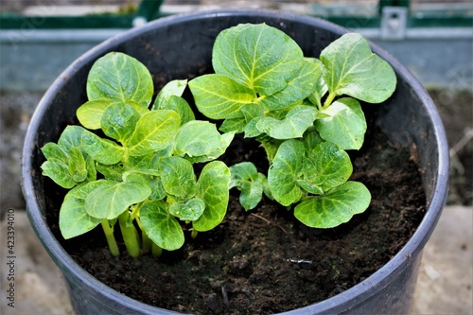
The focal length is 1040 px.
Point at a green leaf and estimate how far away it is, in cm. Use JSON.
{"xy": [256, 57], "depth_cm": 76.3}
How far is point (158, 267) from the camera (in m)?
0.790
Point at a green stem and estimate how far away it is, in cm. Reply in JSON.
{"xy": [130, 236], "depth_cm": 78.1}
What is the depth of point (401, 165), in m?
0.828
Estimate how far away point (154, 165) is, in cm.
74.2
